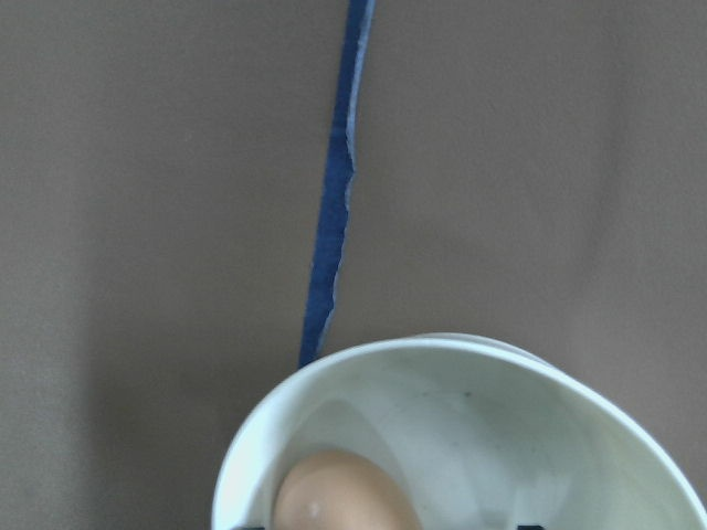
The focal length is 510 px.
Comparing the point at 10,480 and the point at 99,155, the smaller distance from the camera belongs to the point at 99,155.
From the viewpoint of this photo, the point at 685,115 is 0.14 meters away.
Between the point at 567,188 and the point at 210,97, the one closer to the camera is the point at 567,188.
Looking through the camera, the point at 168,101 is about 0.18 meters away.
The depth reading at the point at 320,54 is 0.16 meters.
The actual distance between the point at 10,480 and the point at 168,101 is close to 0.18 meters.
